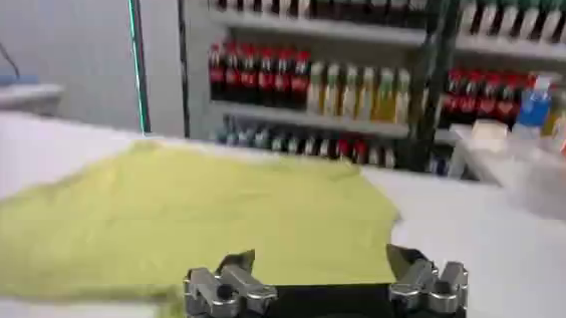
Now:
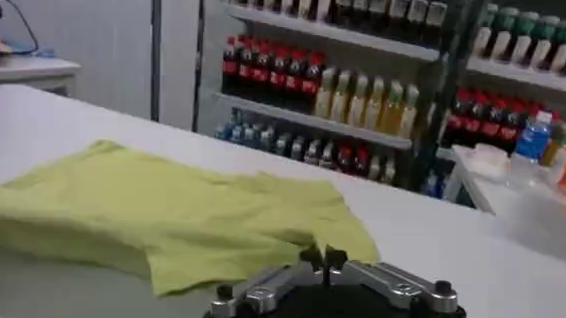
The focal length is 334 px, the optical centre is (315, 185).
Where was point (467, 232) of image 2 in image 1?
[479, 208]
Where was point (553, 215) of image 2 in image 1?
[563, 182]
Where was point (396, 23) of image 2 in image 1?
[380, 10]
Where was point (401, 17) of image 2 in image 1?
[385, 3]
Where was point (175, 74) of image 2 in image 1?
[162, 89]
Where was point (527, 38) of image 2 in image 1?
[514, 9]
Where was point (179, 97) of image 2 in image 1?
[169, 112]
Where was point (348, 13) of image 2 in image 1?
[329, 5]
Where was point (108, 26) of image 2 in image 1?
[91, 48]
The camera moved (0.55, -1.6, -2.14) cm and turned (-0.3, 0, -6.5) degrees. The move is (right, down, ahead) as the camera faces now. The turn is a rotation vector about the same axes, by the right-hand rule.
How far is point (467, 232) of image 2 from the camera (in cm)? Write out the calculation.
Match in image 1: (479, 208)
Lens distortion: small
Without the rotation = (479, 208) rotated by (0.3, 0, 6.5) degrees = (475, 225)
Disparity in x = 475 - 467 = 8 px, too small to triangulate
Estimated depth ≈ 59.4 cm
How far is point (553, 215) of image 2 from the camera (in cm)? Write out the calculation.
Match in image 1: (563, 182)
Lens distortion: small
Without the rotation = (563, 182) rotated by (0.3, 0, 6.5) degrees = (562, 208)
Disparity in x = 562 - 553 = 9 px, too small to triangulate
Estimated depth ≈ 76.3 cm
